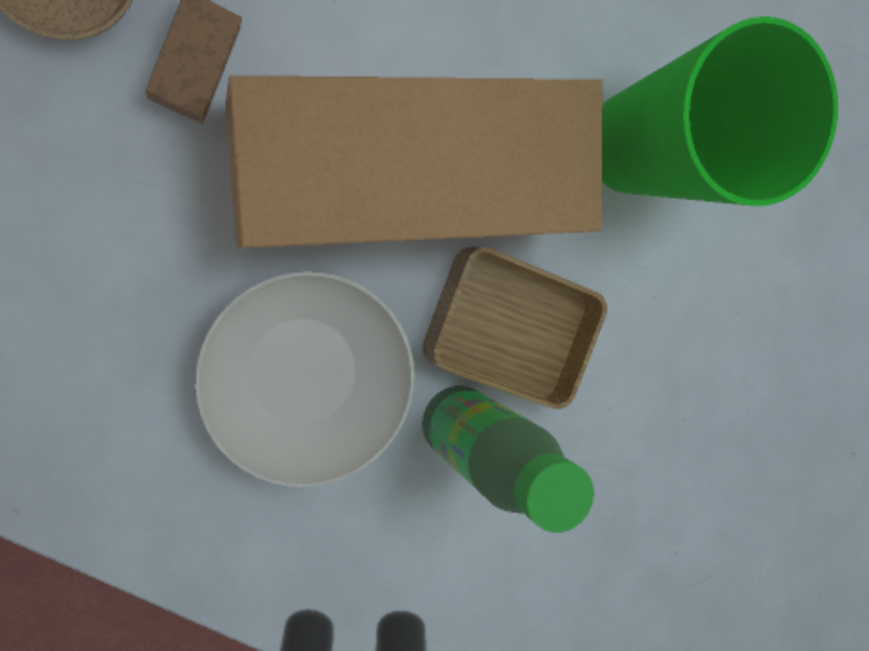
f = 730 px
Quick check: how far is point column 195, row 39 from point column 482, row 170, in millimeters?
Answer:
146 mm
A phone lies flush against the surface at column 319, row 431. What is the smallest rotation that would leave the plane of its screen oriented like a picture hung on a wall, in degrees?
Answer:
56 degrees
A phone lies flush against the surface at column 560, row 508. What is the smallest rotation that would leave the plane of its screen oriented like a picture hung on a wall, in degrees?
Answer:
90 degrees
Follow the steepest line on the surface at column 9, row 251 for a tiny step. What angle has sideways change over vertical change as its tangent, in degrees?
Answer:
90 degrees
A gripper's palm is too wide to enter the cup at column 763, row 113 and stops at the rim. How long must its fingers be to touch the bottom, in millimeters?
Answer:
99 mm
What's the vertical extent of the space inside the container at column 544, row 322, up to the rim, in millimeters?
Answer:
20 mm
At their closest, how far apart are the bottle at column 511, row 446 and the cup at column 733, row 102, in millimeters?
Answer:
131 mm
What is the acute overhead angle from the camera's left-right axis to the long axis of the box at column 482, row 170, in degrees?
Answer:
2 degrees
